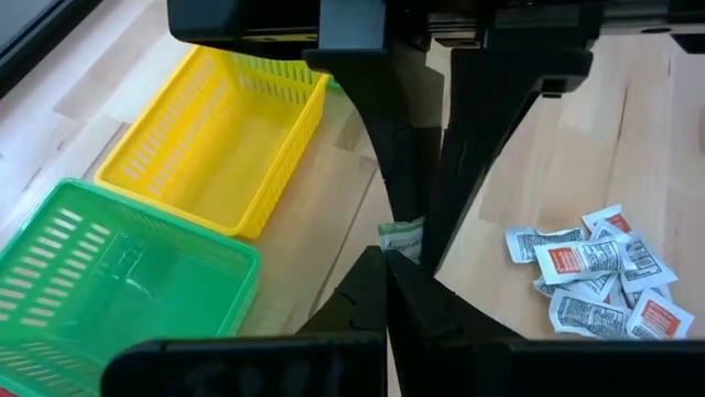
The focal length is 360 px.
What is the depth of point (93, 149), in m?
0.312
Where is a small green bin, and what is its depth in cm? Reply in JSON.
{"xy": [121, 277], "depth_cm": 26.1}
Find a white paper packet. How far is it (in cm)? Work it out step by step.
Pixel: (586, 318)
Edges: (550, 309), (626, 323)
Size in pixels = sqrt((626 - 550)**2 + (323 - 309)**2) = 77 px
Real size ~ 5.1 cm
Distance from the camera = focal length * real size / size in pixels = 360 * 5.1 / 77 = 23.8 cm
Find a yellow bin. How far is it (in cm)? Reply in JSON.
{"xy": [202, 161], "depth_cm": 30.0}
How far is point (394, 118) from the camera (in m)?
0.108
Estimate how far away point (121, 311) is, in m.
0.251
